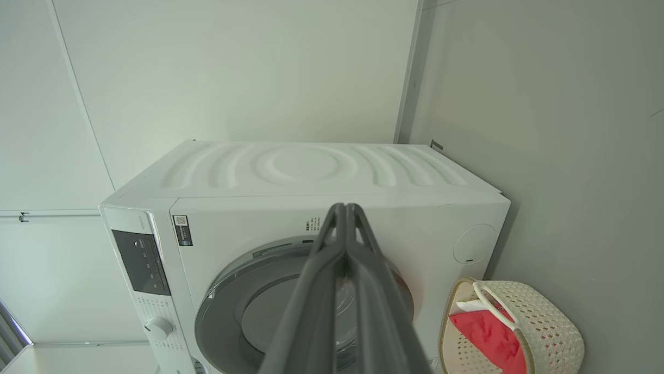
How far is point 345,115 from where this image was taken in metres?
0.838

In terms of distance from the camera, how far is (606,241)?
336 mm

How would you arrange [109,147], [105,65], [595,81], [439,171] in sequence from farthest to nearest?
[109,147]
[105,65]
[439,171]
[595,81]

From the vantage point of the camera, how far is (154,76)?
0.714 m

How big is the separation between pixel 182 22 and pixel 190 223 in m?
0.587

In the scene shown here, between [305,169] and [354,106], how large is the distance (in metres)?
0.383

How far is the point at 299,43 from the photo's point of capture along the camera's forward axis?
2.372 feet

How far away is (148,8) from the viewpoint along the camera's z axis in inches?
25.41

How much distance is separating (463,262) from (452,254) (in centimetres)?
3.7

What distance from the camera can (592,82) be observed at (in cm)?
34.6

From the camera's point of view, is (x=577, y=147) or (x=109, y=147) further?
(x=109, y=147)

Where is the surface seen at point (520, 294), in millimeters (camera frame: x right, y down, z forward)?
(308, 177, 425)

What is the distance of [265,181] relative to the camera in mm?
474

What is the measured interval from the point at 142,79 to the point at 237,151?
1.288 feet

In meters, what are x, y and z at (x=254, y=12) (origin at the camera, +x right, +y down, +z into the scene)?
(-0.202, -0.451, 0.681)

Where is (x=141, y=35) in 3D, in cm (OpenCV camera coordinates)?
(-48.5, -38.5, 66.1)

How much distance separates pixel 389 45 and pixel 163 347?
896 millimetres

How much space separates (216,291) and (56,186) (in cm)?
83.3

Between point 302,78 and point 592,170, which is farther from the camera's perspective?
point 302,78

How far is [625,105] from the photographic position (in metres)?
0.307

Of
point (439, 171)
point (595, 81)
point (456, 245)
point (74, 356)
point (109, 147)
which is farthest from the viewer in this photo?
point (74, 356)

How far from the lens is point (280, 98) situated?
0.787 m

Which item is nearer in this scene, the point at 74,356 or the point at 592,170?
the point at 592,170
